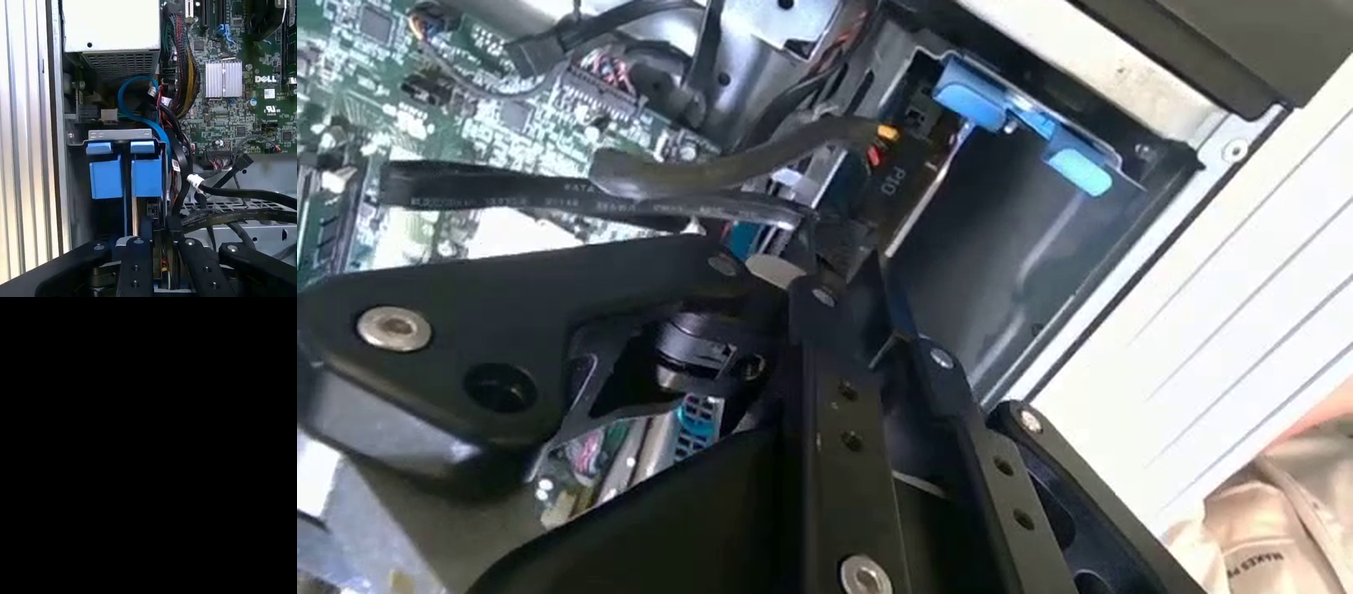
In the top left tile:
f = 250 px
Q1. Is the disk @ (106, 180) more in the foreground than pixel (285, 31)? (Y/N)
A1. Y

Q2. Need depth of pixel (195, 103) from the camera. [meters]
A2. 0.302 m

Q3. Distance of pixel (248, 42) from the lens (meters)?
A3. 0.299 m

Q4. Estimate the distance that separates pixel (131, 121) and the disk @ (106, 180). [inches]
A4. 3.1 in

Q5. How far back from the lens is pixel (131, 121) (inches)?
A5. 9.1 in

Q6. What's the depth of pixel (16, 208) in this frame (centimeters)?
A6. 32.0 cm

